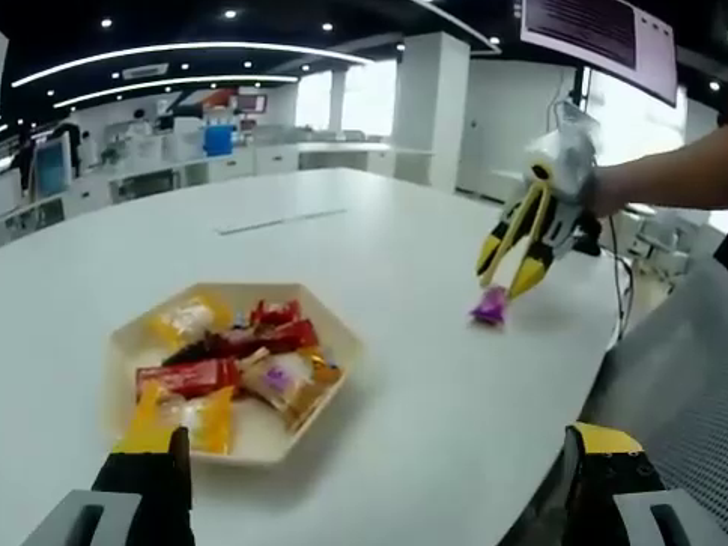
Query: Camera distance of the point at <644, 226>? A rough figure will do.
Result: 248 cm
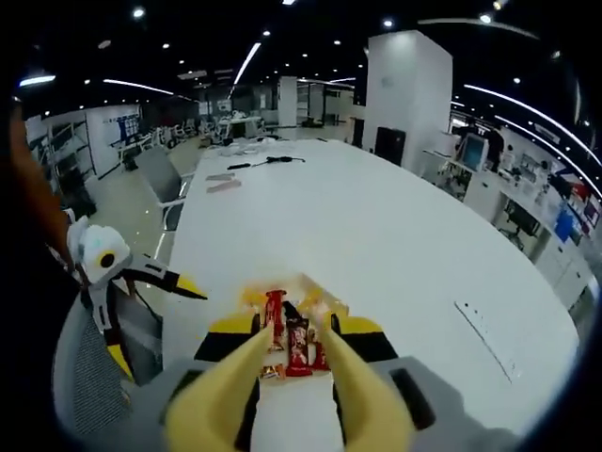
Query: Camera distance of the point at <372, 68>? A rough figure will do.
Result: 227 cm
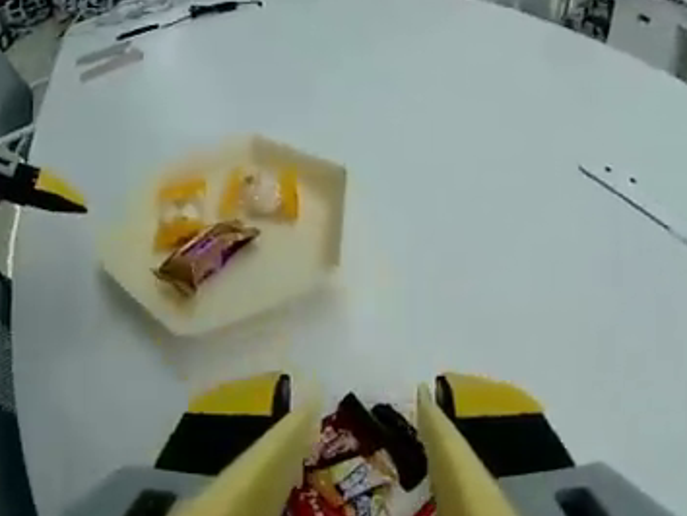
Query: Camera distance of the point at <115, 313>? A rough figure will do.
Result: 29 cm
